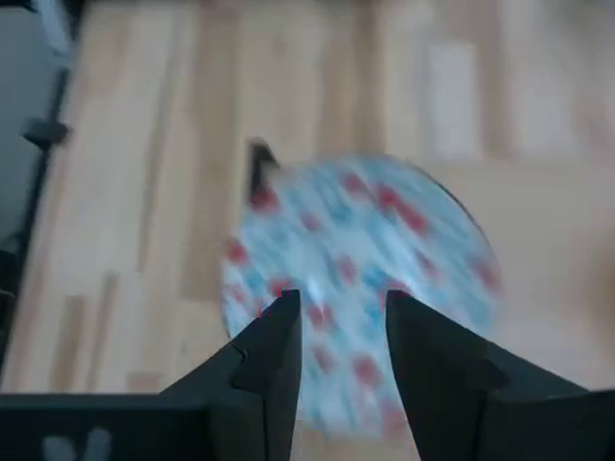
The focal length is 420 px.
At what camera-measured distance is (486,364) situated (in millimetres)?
66

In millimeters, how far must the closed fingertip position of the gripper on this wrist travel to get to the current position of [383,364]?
100

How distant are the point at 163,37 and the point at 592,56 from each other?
50.4 centimetres

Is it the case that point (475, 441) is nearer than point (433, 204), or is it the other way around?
point (475, 441)

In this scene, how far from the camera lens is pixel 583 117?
1.416 feet

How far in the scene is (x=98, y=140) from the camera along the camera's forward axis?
497mm

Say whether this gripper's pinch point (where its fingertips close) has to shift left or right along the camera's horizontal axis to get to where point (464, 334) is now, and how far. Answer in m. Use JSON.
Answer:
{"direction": "right", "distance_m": 0.020}

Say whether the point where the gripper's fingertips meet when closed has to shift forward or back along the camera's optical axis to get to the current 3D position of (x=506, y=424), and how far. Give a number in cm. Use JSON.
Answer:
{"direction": "back", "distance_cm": 5.6}

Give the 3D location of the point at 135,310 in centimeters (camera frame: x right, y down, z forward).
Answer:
(-18.0, 8.4, 43.0)

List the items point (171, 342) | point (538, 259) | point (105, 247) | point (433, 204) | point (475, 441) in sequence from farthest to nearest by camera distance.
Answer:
point (105, 247) > point (171, 342) > point (538, 259) > point (433, 204) > point (475, 441)

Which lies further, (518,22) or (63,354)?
(518,22)

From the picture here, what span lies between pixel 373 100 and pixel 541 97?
17.7cm

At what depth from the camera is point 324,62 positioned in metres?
0.49

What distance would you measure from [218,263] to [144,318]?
9.5 cm

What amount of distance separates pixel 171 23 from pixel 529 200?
0.48 meters

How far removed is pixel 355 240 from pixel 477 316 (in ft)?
0.22

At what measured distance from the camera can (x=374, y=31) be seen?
492 mm

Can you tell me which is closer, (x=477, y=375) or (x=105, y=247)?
(x=477, y=375)

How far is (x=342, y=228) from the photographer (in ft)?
0.70

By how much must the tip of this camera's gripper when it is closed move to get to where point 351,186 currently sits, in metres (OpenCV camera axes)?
(0.013, -0.041, 0.101)

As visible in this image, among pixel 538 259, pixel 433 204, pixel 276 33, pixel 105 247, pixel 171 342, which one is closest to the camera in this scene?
pixel 433 204

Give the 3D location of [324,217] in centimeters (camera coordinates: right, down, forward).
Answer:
(0.9, -0.7, 21.2)

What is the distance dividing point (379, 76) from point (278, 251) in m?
0.34

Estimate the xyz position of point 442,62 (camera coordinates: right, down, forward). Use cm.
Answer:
(15.2, -19.0, 47.0)

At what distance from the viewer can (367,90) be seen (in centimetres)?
47.1

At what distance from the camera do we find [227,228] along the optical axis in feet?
1.46

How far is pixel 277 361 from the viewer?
0.224 feet
